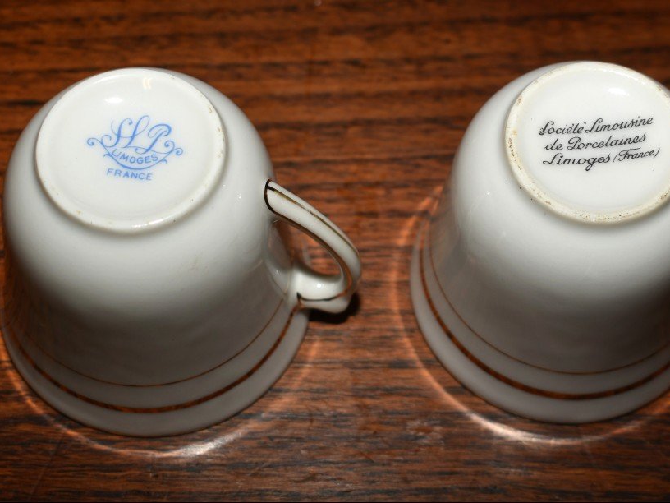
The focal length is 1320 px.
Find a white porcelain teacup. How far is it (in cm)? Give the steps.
Position in the image: (579, 246)
Edge pixels: (505, 408), (653, 80)
Size in the image = √((653 − 505)² + (408 − 80)²) = 360 px
Physical size ≈ 7.6 cm
Distance from the camera = focal length × physical size / size in the image = 1320 × 7.6 / 360 = 27.9 cm
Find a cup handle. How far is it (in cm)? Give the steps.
Position in the image: (332, 242)
Edge pixels: (271, 179), (344, 310)
Size in the image = √((344 − 271)² + (310 − 179)²) = 150 px
Physical size ≈ 3.3 cm
Distance from the camera = focal length × physical size / size in the image = 1320 × 3.3 / 150 = 29.0 cm
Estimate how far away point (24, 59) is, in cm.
34.6
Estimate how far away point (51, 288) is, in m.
0.268
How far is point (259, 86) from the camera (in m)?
0.344
